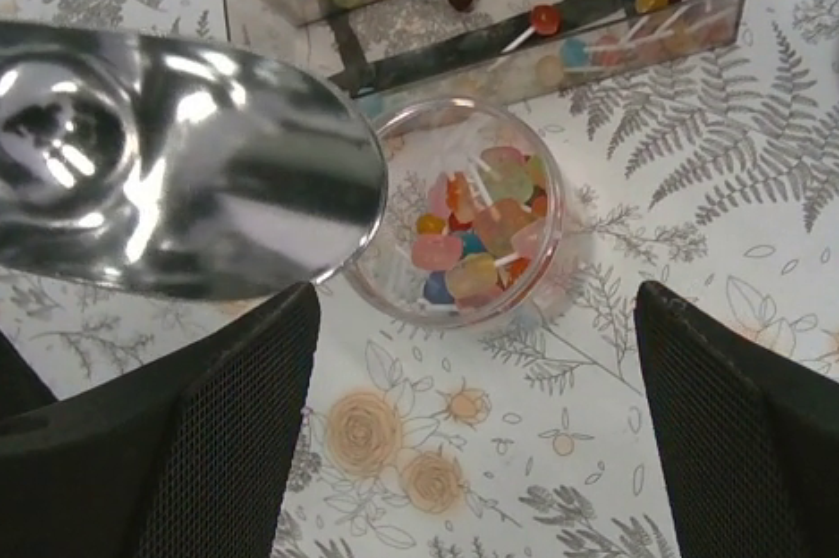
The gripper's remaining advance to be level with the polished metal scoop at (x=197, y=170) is 1.1in.
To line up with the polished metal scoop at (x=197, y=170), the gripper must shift left.
